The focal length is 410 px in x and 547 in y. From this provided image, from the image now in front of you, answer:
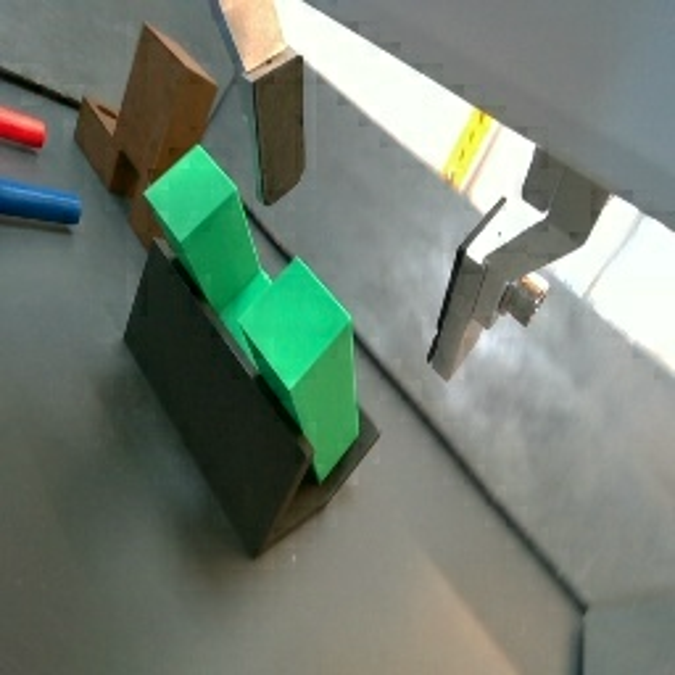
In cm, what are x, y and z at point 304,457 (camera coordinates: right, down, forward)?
(-1.0, 3.5, 16.3)

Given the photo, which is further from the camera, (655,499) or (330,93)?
(330,93)

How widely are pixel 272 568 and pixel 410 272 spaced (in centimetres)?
30.7

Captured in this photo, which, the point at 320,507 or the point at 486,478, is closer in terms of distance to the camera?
the point at 320,507

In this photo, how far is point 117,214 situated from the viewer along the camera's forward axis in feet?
1.031

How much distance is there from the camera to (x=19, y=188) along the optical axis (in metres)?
0.233

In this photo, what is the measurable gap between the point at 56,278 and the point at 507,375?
360 millimetres

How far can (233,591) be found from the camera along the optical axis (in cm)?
16.4

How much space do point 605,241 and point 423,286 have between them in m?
0.237

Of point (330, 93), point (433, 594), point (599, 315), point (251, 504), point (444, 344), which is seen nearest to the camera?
point (444, 344)

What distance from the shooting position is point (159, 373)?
21.0 cm

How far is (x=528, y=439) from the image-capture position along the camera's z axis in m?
0.363

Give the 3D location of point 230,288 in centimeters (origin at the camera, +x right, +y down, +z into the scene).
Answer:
(-4.9, -1.9, 20.4)

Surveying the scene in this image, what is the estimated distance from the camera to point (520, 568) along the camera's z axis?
305 mm

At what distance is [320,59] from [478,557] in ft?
1.807

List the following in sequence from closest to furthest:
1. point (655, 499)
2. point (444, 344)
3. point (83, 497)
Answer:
point (444, 344), point (83, 497), point (655, 499)

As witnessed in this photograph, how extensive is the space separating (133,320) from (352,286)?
0.254 metres

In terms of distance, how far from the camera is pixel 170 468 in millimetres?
187

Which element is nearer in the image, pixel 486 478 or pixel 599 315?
pixel 486 478

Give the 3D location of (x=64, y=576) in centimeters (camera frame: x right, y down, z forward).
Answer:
(-8.7, 5.8, 13.4)

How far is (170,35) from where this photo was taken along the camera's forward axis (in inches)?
19.25

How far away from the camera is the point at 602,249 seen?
481mm

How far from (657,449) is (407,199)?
0.983 ft
